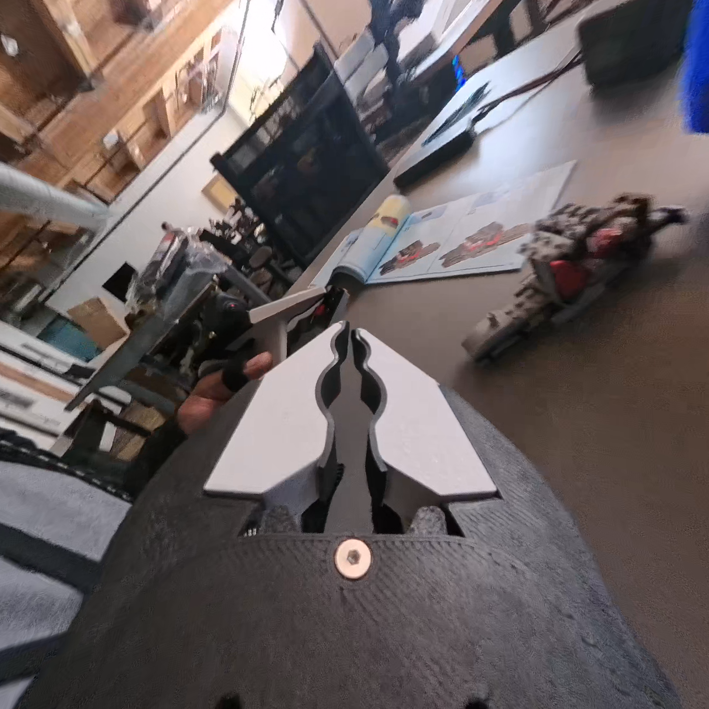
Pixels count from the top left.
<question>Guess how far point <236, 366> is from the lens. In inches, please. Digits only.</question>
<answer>9.0</answer>
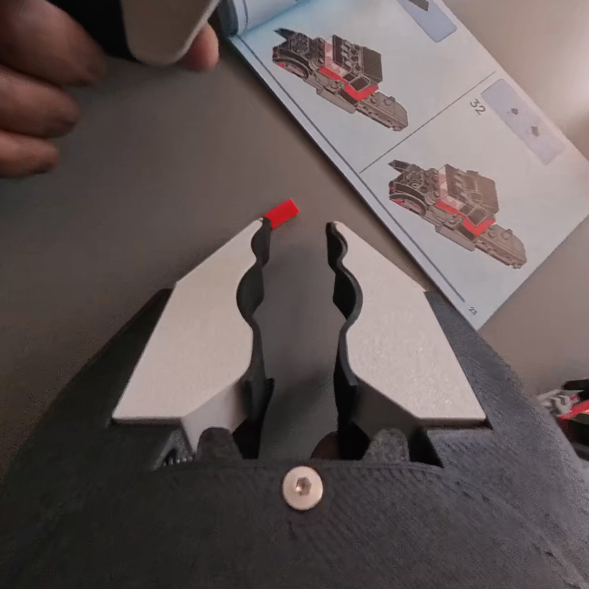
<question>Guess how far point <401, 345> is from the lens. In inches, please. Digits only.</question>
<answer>3.2</answer>
